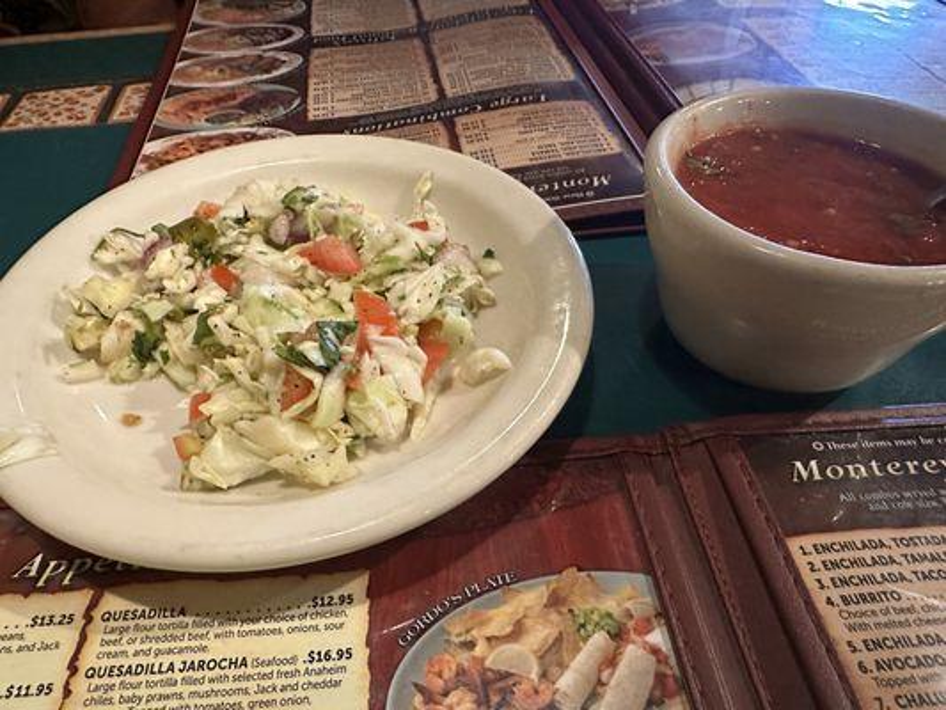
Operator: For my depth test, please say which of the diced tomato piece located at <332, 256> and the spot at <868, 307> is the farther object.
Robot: diced tomato piece located at <332, 256>
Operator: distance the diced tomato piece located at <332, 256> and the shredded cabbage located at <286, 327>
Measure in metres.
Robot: 0.041
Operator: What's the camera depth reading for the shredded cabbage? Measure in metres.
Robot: 0.296
